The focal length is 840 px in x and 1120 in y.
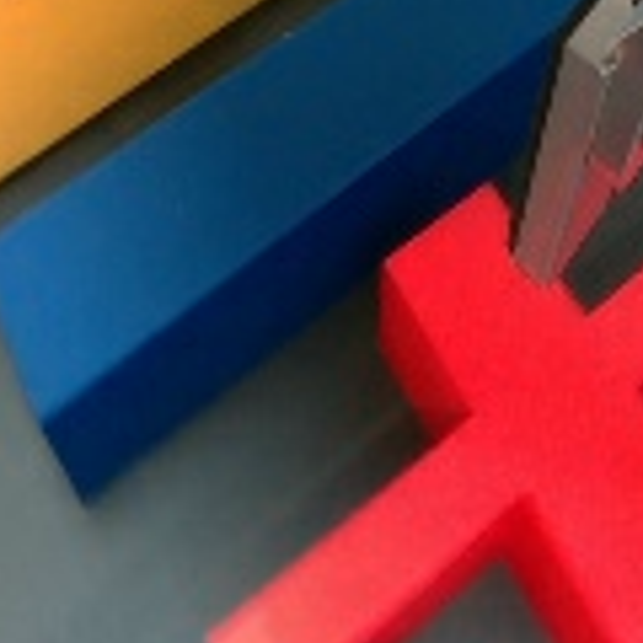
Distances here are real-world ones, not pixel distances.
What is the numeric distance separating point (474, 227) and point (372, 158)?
26 mm

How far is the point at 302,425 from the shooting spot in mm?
205

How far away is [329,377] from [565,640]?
0.070 metres

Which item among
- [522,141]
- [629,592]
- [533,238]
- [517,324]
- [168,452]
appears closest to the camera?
[533,238]

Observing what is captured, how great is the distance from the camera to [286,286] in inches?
7.74

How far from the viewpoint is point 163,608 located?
0.622ft

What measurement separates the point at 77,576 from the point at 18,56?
0.320ft

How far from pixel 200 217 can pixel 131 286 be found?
0.019 meters

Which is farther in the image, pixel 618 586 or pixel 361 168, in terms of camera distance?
pixel 361 168

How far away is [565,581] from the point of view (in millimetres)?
166

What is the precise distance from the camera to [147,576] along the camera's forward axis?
0.192 metres

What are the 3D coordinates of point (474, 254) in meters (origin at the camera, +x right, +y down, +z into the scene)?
(0.034, -0.012, 0.187)

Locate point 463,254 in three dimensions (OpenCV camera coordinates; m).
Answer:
(0.032, -0.012, 0.187)

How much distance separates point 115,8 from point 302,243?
77 mm

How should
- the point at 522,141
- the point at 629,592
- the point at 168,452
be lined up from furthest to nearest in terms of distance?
the point at 522,141
the point at 168,452
the point at 629,592

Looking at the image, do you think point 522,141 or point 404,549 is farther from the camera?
point 522,141

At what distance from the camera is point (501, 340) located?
0.586 ft

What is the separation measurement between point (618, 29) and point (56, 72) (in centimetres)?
15.7

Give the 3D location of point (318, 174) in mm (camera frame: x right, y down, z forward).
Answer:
(-1, -25, 187)

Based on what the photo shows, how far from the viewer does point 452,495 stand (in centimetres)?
16.7

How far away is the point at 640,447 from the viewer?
0.169 metres

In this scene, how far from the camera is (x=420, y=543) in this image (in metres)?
0.163

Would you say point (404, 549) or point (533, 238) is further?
point (404, 549)
